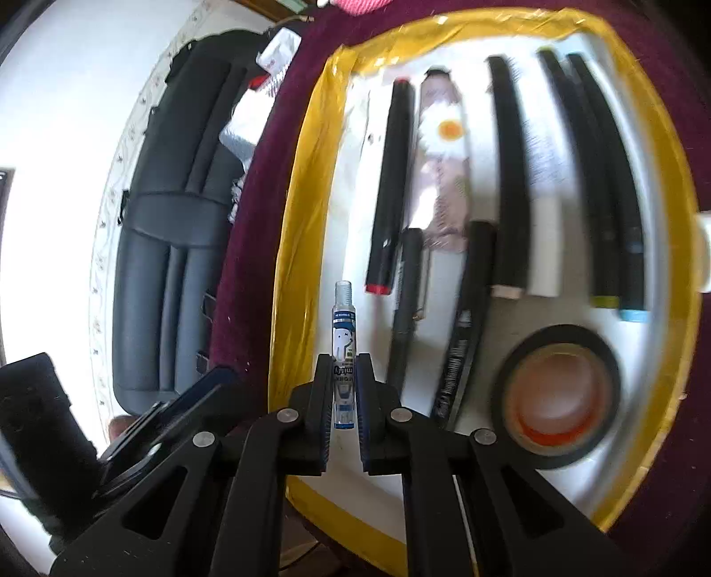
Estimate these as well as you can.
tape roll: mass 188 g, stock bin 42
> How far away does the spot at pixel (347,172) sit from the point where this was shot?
That's 0.159 m.
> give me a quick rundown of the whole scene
A black gripper is over a white tray with a yellow taped rim, with a small white-and-blue tube between its fingers. The tray holds several markers, a clear tube with a daisy print and a roll of black tape. It sits on a dark maroon cloth, with a black padded chair off to the left.
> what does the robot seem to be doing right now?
It seems to be picking up or placing a small white-and-blue tube at a tray of markers and other stationery.
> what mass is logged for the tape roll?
188 g
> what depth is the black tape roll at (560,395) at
Approximately 0.078 m.
